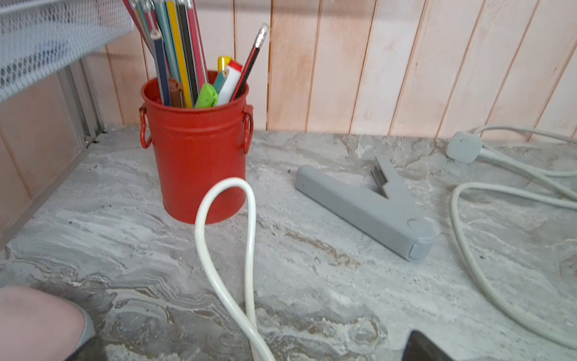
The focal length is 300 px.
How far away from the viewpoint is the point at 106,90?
0.397m

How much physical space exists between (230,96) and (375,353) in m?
0.208

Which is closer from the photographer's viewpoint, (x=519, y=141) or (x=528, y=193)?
(x=528, y=193)

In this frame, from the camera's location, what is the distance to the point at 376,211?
282mm

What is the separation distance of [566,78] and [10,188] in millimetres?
740

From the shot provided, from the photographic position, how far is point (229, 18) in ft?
1.222

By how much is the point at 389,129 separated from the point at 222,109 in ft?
1.064

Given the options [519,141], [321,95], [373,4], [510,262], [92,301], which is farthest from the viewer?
[519,141]

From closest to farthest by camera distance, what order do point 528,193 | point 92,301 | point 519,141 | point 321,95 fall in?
point 92,301
point 528,193
point 321,95
point 519,141

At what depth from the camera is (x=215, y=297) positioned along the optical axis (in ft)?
0.742

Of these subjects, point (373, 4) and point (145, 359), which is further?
point (373, 4)

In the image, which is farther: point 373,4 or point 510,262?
point 373,4

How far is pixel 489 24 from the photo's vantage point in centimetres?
41.9

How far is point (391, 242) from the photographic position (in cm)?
27.6

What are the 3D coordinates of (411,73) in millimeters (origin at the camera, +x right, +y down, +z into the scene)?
(168, -141, 440)

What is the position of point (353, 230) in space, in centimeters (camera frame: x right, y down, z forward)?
(6.0, 4.5, 29.6)

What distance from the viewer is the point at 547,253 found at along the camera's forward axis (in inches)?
11.84

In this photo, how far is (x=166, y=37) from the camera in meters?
0.224

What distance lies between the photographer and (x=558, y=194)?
1.240 ft

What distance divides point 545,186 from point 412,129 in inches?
6.60

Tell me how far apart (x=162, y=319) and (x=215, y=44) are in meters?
0.317

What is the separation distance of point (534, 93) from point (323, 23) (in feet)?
1.080

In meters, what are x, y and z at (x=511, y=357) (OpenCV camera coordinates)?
(0.148, 0.111, 0.221)
